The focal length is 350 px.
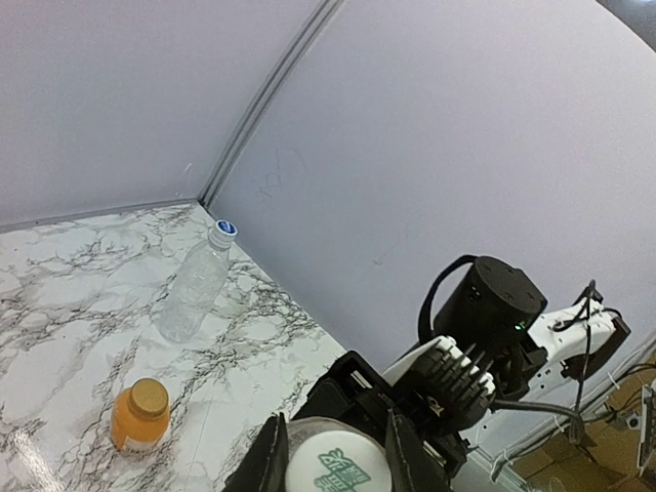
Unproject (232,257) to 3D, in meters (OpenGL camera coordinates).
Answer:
(-0.225, -0.012, -0.741)

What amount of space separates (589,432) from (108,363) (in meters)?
2.432

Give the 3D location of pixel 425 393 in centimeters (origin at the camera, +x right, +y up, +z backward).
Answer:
(3.9, -6.0, -13.7)

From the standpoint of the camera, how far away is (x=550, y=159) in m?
0.552

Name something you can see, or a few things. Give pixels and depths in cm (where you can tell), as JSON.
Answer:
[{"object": "tall clear bottle", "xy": [193, 288]}, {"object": "orange juice bottle", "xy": [139, 424], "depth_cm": 27.7}]

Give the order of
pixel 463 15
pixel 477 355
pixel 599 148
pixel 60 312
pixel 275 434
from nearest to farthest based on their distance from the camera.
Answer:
pixel 275 434 < pixel 477 355 < pixel 60 312 < pixel 599 148 < pixel 463 15

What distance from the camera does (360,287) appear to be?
2.492ft

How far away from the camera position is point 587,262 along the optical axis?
0.554 meters

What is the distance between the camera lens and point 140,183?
650 mm

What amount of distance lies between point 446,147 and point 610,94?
36.5 centimetres

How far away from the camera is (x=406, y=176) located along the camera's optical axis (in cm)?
67.6

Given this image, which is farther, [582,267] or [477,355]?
[582,267]

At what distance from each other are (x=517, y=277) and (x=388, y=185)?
0.498m

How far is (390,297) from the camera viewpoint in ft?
2.413

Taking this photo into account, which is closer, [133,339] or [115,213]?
[133,339]

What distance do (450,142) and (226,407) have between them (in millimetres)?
609

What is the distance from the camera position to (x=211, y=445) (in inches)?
15.37

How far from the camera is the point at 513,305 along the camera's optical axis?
19.3 cm
